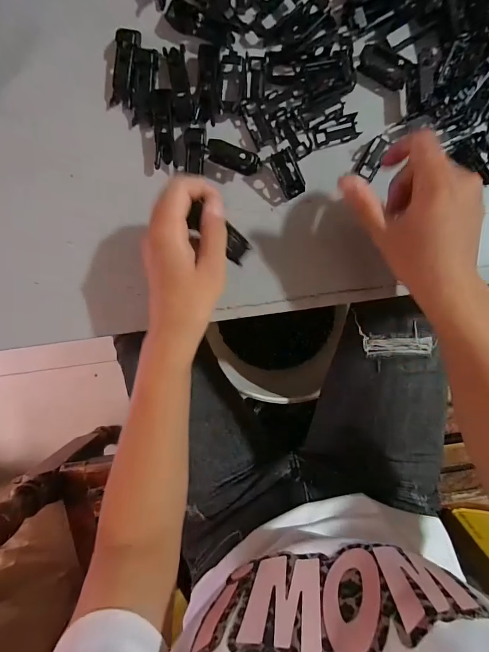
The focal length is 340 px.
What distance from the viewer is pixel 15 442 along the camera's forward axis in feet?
3.180

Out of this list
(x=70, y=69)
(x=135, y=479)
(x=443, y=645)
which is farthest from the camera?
(x=70, y=69)

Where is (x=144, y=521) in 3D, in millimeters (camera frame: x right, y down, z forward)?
(-79, 155, 270)

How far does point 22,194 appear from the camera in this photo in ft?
1.253

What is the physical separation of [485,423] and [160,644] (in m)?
0.284

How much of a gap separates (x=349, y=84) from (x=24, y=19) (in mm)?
304

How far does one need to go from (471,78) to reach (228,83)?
20.6 centimetres

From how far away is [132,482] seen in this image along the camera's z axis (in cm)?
27.1

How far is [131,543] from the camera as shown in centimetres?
26.2

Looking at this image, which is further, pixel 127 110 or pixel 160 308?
pixel 127 110

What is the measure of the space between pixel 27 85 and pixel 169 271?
0.270 m

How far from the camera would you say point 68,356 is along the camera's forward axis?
0.991 meters

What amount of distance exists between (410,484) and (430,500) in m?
0.042

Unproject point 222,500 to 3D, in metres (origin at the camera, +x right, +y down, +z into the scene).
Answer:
(-0.027, 0.219, 0.425)

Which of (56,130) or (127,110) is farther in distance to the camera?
(56,130)

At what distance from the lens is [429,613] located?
0.651 ft

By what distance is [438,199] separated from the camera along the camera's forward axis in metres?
0.221

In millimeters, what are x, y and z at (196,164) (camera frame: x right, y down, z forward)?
(-42, -144, 308)

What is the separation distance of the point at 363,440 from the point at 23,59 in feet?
1.786

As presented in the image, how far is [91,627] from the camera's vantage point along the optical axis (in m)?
0.212

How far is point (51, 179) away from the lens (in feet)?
1.296

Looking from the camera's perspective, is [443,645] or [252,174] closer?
[443,645]

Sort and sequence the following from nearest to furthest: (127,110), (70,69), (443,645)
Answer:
(443,645) < (127,110) < (70,69)
